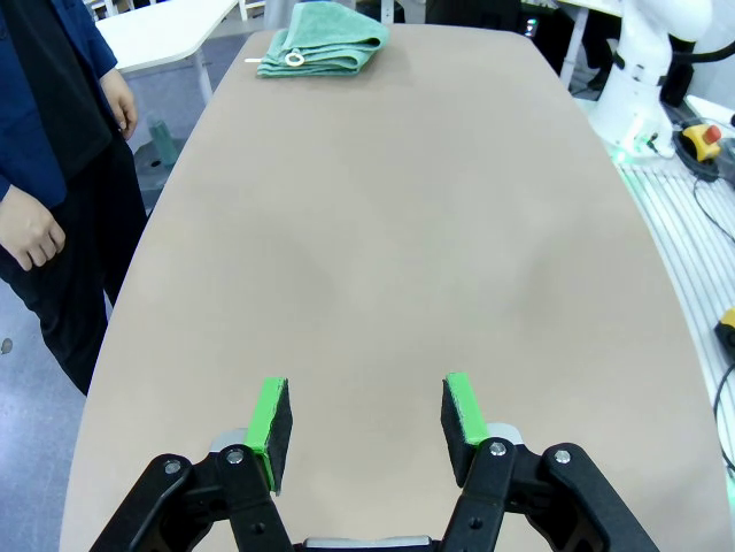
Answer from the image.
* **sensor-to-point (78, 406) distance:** 118.2 centimetres.
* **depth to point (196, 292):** 38.3 centimetres.
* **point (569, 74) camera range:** 174.2 centimetres.
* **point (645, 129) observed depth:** 67.4 centimetres.
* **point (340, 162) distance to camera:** 48.7 centimetres.
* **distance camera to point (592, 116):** 75.9 centimetres.
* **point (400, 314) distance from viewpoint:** 36.6 centimetres.
